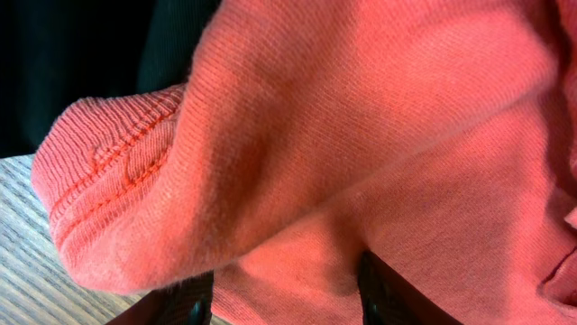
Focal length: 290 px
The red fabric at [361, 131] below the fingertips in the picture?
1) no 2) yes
1) no

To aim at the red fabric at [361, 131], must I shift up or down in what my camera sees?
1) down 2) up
2) up

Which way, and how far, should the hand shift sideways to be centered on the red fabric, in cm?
1.9 centimetres right

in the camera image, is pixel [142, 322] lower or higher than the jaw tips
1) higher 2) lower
2) lower

